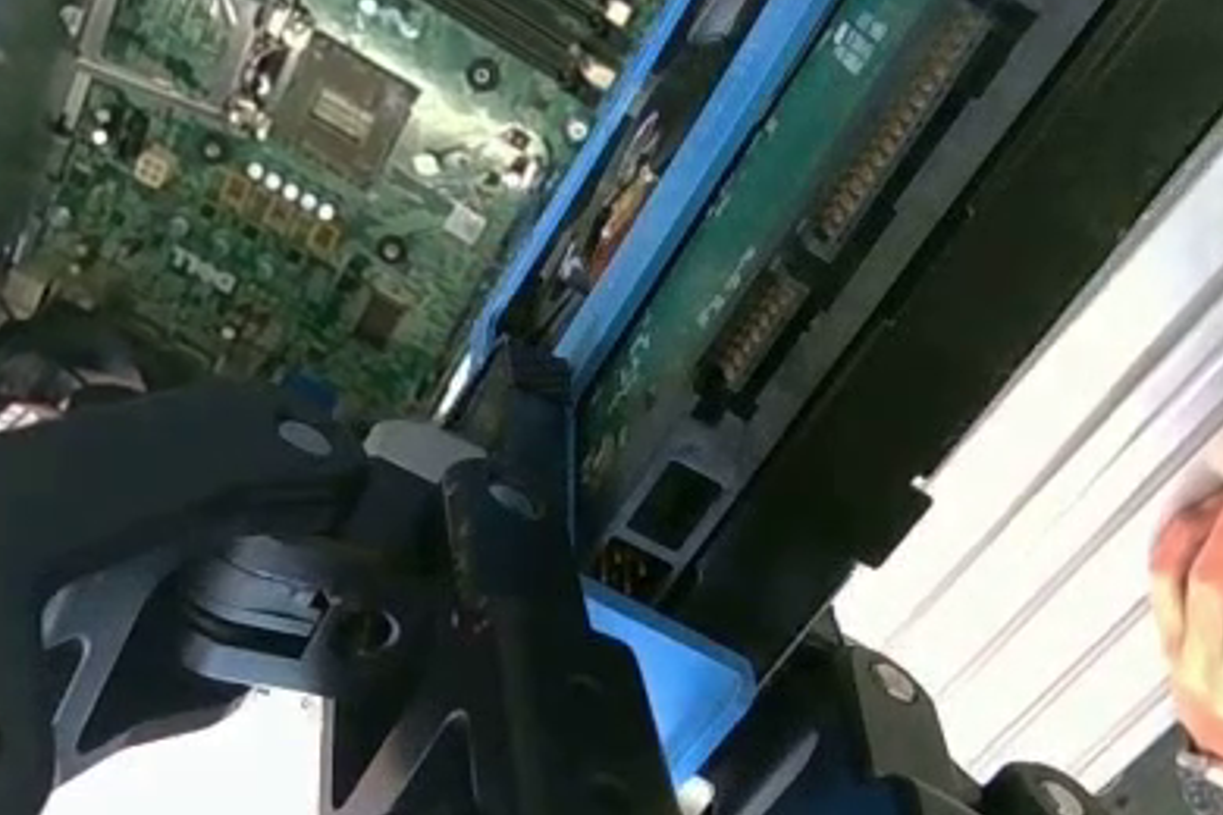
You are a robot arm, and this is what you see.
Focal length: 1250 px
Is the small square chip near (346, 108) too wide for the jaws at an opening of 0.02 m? Yes.
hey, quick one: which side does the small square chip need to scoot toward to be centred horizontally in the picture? Right.
